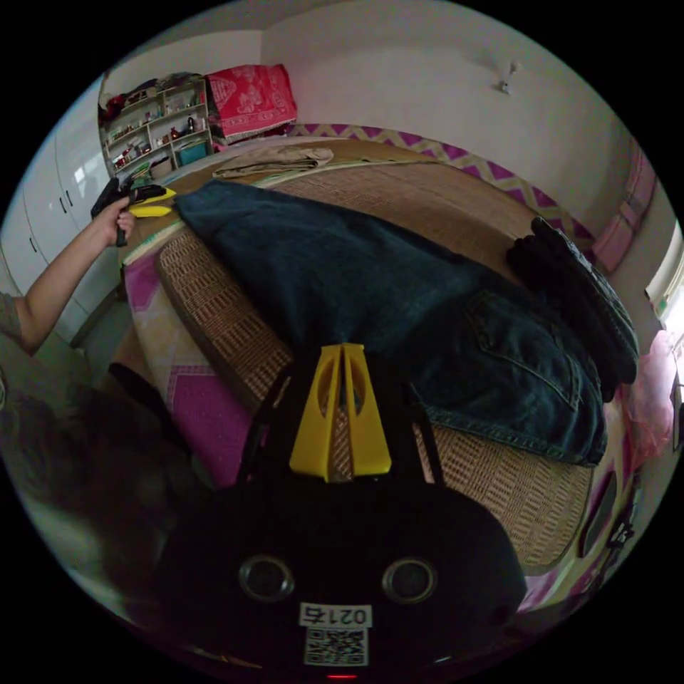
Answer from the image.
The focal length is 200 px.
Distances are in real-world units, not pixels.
As the crow flies, pixel (x=509, y=385) to pixel (x=386, y=266) is 20.6 cm.
Pixel (x=428, y=220) is at a depth of 36.9 cm.
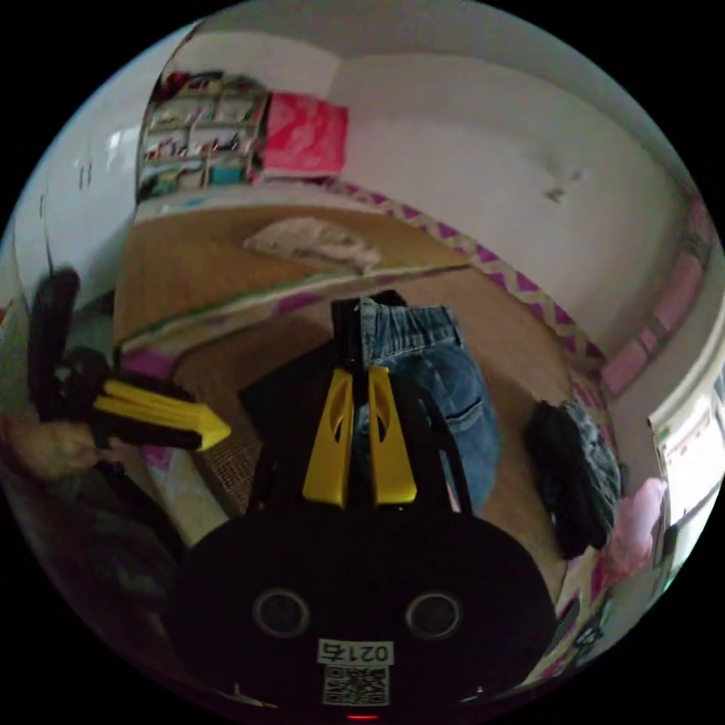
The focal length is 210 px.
As the crow flies, pixel (x=399, y=189) to pixel (x=212, y=251) is 184.1 cm.
Pixel (x=455, y=303) is at a depth of 75.3 cm.
